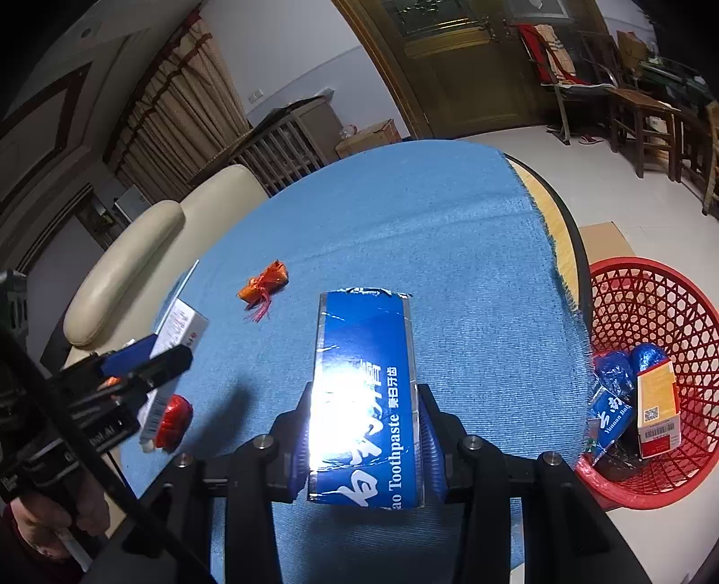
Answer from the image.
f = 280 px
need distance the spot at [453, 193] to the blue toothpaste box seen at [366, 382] 28.6 cm
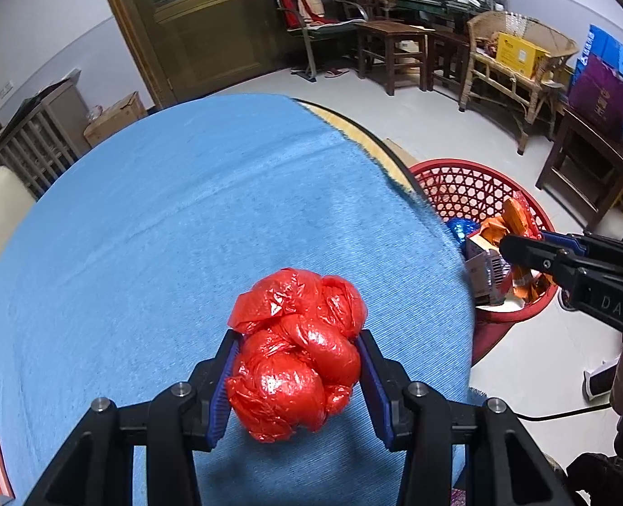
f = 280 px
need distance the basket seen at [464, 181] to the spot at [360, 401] 34.1 cm
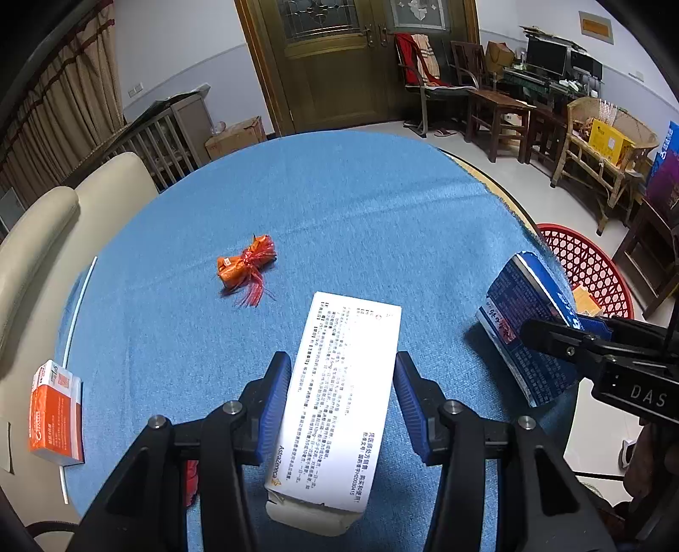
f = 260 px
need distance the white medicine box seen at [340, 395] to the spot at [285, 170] 42.7 cm
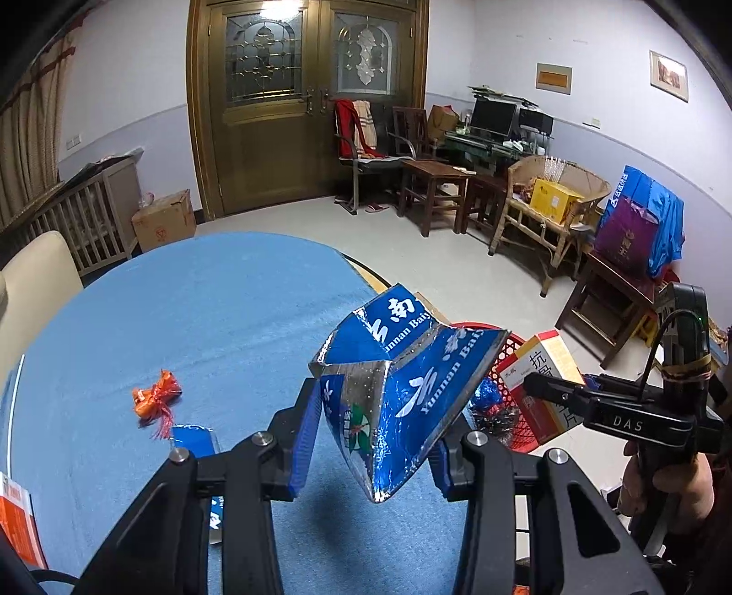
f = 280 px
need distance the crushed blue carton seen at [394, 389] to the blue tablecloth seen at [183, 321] 39.9 cm
